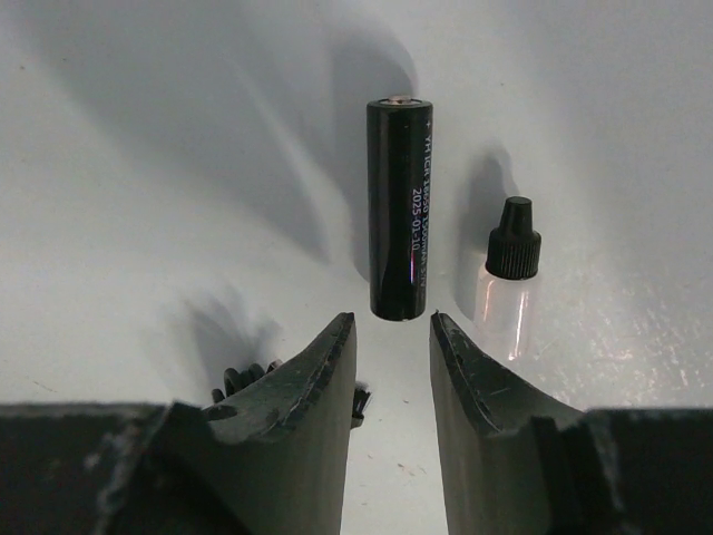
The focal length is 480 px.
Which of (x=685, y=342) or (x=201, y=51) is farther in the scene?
(x=685, y=342)

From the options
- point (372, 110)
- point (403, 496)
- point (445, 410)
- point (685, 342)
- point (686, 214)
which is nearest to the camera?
point (445, 410)

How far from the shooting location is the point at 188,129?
144 mm

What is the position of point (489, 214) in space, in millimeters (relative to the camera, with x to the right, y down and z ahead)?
(43, -17, 153)

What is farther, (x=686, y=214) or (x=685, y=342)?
(x=685, y=342)

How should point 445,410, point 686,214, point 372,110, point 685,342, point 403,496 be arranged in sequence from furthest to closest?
point 403,496, point 685,342, point 686,214, point 372,110, point 445,410

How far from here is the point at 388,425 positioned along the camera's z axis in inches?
7.62

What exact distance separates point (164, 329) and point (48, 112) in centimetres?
7.6

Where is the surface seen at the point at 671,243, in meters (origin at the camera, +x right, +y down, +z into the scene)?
(0.108, -0.008, 0.155)

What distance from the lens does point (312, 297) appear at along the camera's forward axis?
16.8 centimetres

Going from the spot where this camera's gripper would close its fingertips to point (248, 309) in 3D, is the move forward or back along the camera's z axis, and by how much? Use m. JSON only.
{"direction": "forward", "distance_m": 0.022}

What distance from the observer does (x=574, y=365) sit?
0.586 feet

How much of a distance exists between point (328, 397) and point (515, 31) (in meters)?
0.110

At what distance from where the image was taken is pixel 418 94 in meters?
0.138

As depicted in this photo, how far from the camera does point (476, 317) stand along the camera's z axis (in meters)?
0.169

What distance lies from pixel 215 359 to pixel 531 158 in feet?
0.429

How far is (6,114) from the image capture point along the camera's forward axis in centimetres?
14.5

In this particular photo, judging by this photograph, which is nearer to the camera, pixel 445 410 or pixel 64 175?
pixel 445 410

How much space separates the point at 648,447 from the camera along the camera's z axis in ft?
0.101

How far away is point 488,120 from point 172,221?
103mm

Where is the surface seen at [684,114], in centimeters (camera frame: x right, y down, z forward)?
(9.9, -4.6, 13.7)

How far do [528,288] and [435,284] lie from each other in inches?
1.25

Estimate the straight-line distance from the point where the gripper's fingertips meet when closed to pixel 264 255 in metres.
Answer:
0.049

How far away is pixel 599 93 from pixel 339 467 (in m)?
0.125

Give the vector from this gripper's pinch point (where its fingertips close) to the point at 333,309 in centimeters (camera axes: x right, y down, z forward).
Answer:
(-1.9, -0.3, 2.1)

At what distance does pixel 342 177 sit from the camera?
14.9 cm

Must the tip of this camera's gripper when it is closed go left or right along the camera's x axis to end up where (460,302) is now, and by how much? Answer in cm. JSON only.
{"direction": "right", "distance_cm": 2.5}
